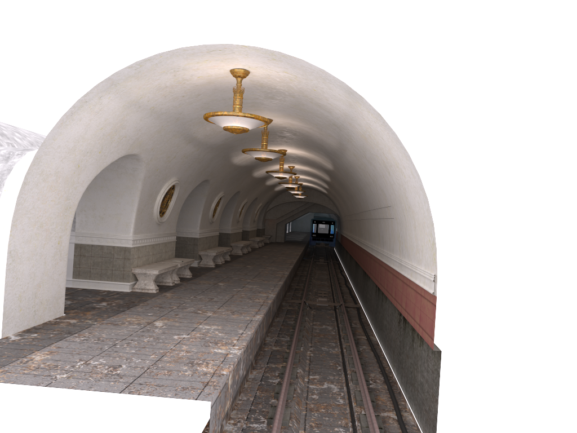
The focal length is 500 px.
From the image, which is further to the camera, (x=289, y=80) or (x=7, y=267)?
(x=289, y=80)

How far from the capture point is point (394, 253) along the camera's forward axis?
32.3 ft

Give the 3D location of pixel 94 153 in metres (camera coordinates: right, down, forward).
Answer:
(-3.11, -1.01, 8.02)

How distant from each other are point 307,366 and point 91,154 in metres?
5.78

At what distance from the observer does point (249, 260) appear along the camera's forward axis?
802 inches

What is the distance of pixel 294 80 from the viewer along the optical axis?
7.54m

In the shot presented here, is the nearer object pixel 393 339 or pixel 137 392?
pixel 137 392

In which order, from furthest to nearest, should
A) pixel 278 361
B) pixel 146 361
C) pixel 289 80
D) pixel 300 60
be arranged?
pixel 278 361, pixel 289 80, pixel 300 60, pixel 146 361

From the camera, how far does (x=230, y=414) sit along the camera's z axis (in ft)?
23.3

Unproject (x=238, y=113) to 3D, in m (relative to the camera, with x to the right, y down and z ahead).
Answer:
(-0.71, -1.47, 7.11)

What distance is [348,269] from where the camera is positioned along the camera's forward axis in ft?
85.8

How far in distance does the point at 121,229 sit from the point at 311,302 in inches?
337

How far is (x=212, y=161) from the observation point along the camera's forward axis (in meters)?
14.2

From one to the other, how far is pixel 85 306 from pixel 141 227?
2792 mm

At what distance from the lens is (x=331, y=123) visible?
9.38m

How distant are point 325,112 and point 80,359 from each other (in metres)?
5.48

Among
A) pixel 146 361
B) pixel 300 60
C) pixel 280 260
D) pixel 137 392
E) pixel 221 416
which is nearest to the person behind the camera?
pixel 137 392

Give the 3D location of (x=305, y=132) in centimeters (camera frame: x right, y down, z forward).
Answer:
(41, -200, 1194)

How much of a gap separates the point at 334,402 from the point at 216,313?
2.60 metres

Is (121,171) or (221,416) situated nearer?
(221,416)

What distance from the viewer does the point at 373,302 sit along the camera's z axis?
45.7ft

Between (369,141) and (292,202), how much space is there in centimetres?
2813

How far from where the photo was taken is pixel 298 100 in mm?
8796
